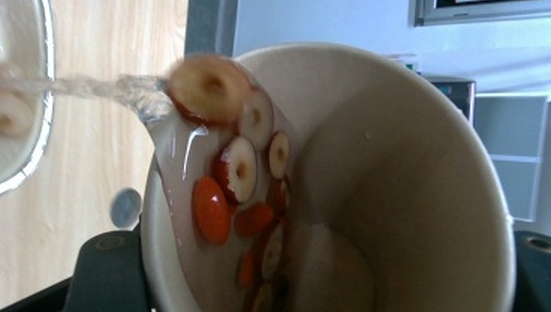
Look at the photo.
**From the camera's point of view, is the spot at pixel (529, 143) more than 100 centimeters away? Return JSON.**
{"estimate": true}

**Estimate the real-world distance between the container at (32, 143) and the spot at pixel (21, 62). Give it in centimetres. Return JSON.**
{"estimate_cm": 4.4}

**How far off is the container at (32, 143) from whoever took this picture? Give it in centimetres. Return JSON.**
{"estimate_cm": 17.2}

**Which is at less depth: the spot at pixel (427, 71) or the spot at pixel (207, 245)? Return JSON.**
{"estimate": "spot at pixel (207, 245)"}

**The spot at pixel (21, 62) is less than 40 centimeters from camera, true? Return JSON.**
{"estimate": true}

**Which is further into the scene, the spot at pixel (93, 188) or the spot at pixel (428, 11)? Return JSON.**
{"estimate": "spot at pixel (428, 11)"}

